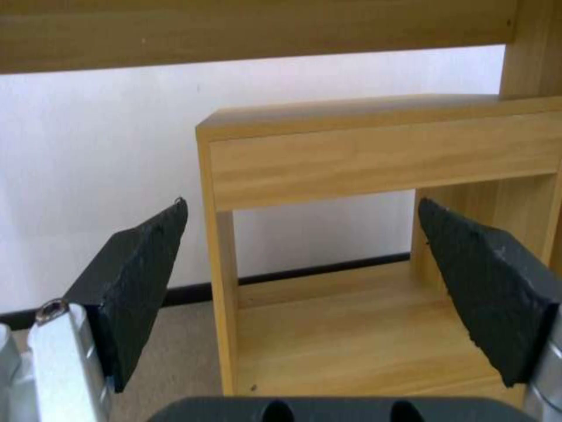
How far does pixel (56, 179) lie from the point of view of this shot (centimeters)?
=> Around 83.6 centimeters.
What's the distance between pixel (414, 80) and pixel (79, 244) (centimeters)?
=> Close to 113.7 centimeters.
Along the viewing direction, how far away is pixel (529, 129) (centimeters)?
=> Depth: 42.8 centimeters.
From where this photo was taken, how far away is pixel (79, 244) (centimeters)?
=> 88.8 centimeters or so.
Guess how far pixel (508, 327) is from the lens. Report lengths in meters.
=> I'd estimate 0.078 meters.
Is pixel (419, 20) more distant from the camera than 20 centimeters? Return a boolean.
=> True
